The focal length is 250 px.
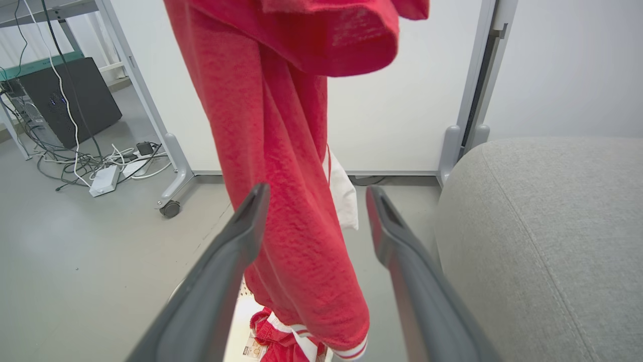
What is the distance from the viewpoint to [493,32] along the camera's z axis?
0.572m

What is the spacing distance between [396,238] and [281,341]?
469 millimetres

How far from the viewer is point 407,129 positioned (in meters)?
0.747

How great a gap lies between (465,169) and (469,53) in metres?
0.355

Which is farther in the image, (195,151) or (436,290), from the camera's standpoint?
(195,151)

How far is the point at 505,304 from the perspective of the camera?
0.262 metres

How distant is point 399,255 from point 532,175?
0.384m

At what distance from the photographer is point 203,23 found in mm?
108

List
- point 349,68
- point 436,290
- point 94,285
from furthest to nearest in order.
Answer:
1. point 94,285
2. point 349,68
3. point 436,290

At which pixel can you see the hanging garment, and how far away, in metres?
[282,151], 0.140 metres

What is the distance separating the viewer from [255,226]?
0.086 metres

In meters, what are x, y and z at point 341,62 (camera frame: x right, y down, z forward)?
(0.010, -0.052, 0.110)

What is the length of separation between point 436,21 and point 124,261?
1.101m

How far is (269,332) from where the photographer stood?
1.535 feet

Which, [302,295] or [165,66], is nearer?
[302,295]

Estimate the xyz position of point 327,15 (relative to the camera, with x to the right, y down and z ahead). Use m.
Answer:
(0.003, -0.064, 0.095)

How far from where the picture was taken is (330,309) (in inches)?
7.03

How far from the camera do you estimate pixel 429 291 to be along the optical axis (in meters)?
0.061
